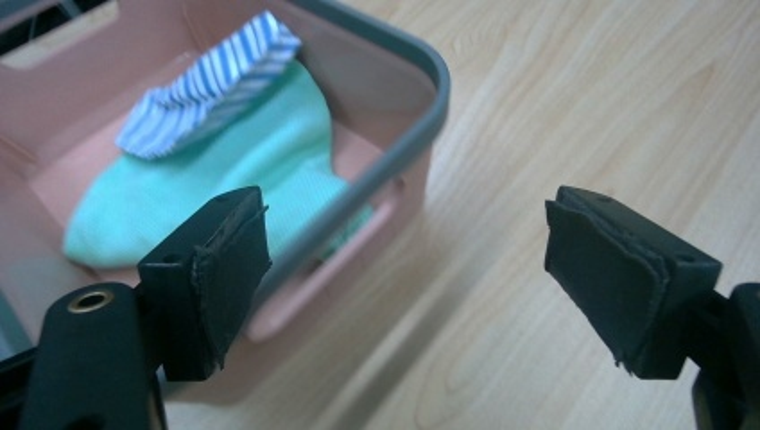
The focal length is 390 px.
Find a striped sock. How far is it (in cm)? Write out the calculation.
Position in the image: (205, 85)
Edge pixels: (123, 151), (293, 34)
Size in pixels = √((293 − 123)² + (151 − 34)²) = 206 px
Actual size ≈ 12.8 cm
Depth = focal length × actual size ÷ size in pixels = 390 × 12.8 ÷ 206 = 24.2 cm
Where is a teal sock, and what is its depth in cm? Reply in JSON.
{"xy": [251, 169], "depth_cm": 21.8}
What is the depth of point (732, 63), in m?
0.282
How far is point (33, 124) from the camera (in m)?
0.274
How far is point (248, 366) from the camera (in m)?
0.183
